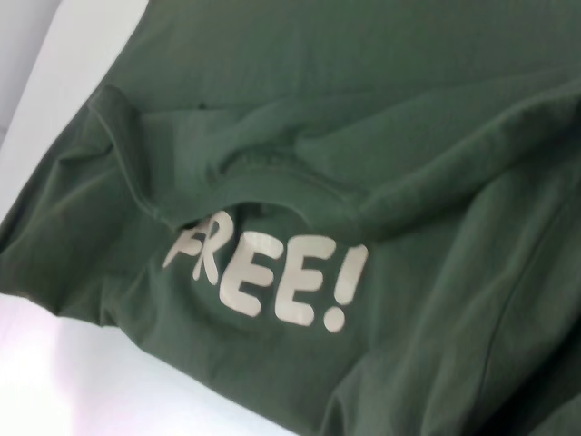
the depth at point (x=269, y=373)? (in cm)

32.0 centimetres

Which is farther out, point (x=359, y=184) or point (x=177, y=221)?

point (x=177, y=221)

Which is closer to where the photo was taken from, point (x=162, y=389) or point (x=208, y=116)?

point (x=162, y=389)

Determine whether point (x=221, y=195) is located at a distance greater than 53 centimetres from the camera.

nope

